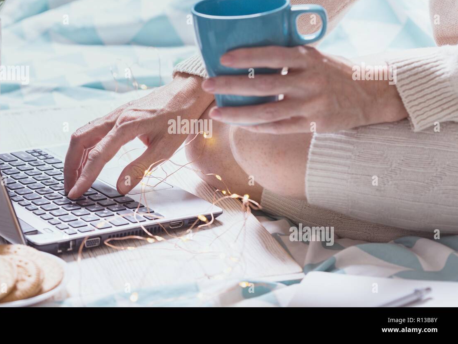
Query: I need the width of the pen.
Result: 8 millimetres
Query: Report the depth value at the blue ceramic mug.
(A) 890 millimetres
(B) 1811 millimetres
(C) 437 millimetres
Result: (A)
